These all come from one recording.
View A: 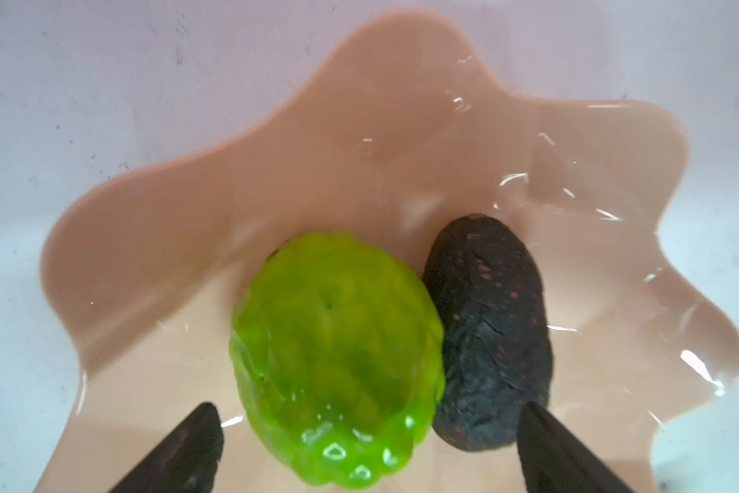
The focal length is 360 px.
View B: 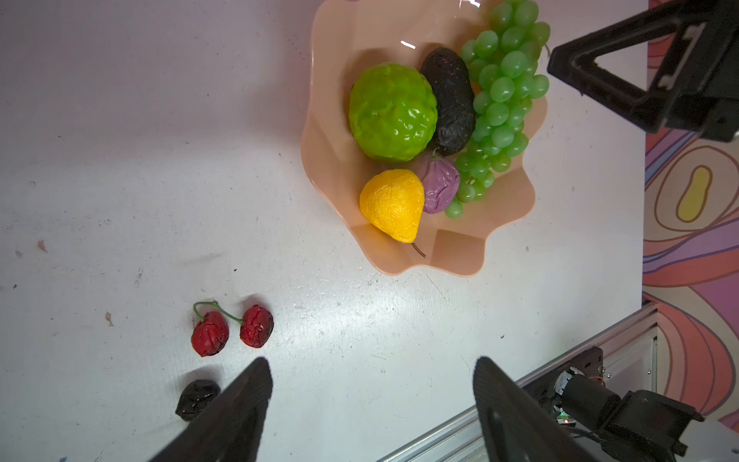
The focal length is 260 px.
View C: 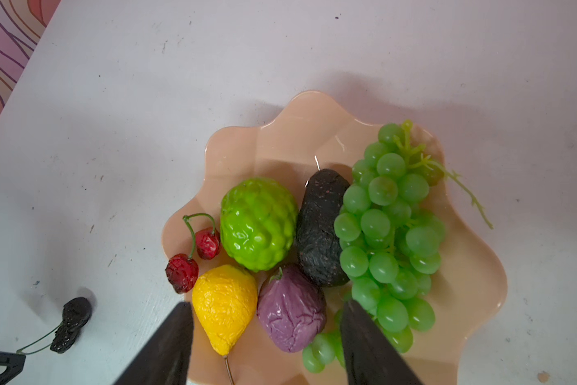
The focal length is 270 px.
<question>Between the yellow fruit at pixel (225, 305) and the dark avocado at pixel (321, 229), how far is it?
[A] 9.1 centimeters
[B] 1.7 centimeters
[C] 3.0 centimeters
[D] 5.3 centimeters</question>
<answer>[A] 9.1 centimeters</answer>
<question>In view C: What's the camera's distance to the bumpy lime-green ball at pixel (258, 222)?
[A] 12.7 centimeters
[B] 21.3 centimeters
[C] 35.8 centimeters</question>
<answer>[B] 21.3 centimeters</answer>
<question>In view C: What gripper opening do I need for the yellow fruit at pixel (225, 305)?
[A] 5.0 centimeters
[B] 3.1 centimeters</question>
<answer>[A] 5.0 centimeters</answer>
